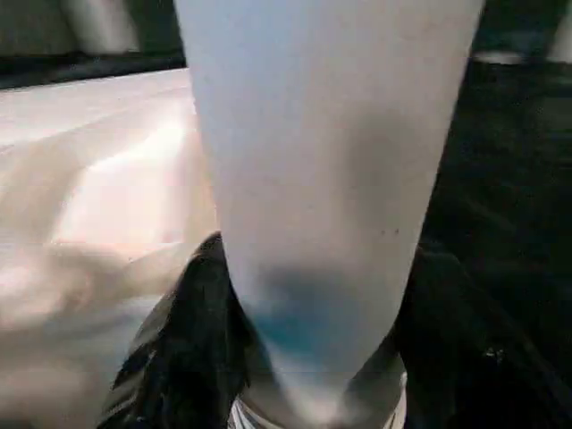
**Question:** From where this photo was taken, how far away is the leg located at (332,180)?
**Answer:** 5.1 centimeters

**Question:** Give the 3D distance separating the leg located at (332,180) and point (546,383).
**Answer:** 4.4 centimeters

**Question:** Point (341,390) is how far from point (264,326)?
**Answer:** 2.6 centimeters

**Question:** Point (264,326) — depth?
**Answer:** 7.2 centimeters

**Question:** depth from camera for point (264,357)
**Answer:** 7.8 centimeters

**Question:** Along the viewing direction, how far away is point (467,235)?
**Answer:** 22.5 centimeters

